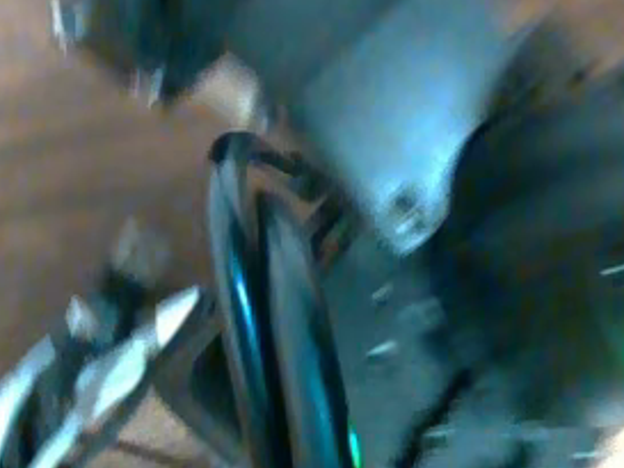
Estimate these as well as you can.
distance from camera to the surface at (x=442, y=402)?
roughly 11.9 cm
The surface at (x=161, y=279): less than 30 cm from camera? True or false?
true
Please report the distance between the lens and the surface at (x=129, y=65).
roughly 13.1 cm
